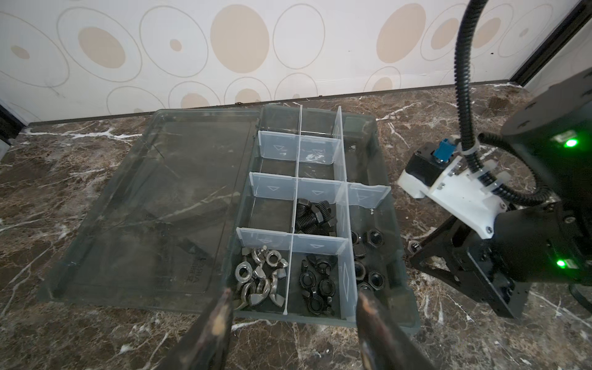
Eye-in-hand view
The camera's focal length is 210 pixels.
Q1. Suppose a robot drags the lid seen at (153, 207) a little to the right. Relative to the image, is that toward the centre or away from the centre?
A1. Toward the centre

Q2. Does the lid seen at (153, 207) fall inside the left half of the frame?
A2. Yes

